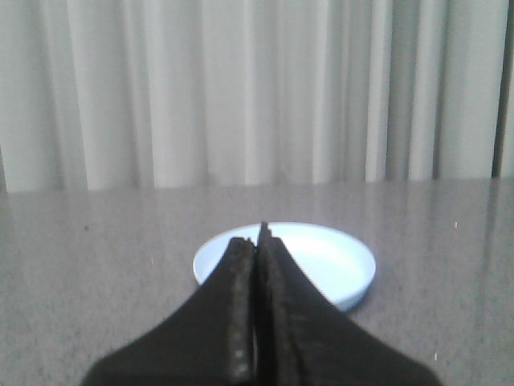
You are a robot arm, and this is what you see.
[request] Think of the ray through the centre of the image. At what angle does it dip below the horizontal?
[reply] 16°
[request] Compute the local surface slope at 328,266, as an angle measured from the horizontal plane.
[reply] 4°
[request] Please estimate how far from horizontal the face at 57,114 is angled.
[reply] 87°
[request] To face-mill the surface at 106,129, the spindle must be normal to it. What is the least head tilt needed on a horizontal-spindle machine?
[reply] 3°
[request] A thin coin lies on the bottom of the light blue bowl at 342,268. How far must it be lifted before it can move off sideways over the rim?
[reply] 20mm
